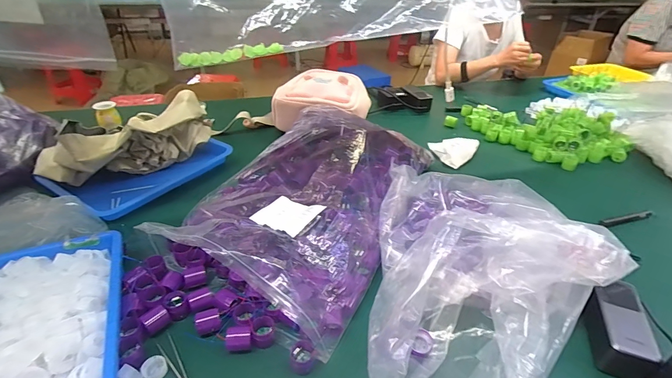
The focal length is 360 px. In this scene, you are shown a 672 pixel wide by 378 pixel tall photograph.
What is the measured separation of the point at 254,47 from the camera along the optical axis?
1.306ft

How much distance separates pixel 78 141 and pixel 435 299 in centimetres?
67.6

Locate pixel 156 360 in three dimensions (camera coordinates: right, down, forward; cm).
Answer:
(-21.6, 20.8, 42.9)

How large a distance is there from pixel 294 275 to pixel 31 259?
1.163 feet

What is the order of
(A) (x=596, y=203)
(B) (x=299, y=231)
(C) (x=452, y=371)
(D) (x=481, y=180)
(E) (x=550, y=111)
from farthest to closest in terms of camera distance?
1. (E) (x=550, y=111)
2. (A) (x=596, y=203)
3. (D) (x=481, y=180)
4. (B) (x=299, y=231)
5. (C) (x=452, y=371)

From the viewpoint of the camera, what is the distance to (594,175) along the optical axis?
85.2cm

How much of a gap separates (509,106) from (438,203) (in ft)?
3.225

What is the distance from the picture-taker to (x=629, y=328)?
0.447 meters

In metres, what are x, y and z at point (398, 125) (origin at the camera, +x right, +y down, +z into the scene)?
(0.199, -0.203, 1.141)

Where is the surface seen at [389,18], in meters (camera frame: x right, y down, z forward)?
(0.060, -0.193, 0.401)

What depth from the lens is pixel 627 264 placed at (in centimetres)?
43.3

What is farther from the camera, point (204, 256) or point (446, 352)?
point (204, 256)

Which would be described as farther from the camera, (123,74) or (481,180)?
(123,74)

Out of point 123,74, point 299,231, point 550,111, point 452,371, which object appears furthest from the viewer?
point 123,74

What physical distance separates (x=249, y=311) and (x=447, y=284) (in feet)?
0.885

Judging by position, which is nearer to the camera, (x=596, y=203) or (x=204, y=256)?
(x=204, y=256)

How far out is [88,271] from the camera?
1.555ft

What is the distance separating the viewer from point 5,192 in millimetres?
663

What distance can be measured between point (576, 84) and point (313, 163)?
1.121 meters

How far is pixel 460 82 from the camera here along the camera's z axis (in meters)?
1.320

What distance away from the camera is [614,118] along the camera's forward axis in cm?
98.4

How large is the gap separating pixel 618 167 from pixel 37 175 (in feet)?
4.208

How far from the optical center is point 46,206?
1.727 feet
